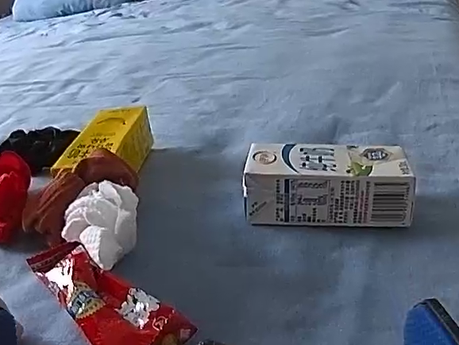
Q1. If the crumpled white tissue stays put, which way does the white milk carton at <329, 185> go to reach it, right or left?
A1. left

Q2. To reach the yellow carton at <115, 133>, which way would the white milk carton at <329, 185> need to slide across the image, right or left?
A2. left

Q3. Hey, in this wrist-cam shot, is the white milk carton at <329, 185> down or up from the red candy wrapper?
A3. up

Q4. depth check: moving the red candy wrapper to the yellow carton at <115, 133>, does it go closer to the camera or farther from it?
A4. farther

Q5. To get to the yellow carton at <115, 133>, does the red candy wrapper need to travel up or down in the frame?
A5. up

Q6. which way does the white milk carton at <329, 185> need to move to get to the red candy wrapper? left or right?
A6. left

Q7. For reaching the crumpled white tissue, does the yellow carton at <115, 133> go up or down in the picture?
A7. down

